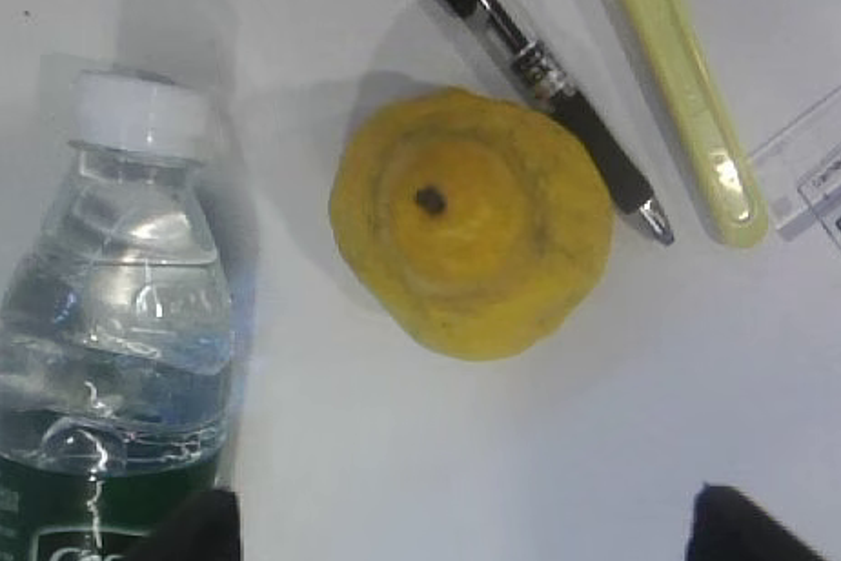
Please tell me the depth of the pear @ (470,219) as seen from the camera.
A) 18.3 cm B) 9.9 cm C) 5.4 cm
A
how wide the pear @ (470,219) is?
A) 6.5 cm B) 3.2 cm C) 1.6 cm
A
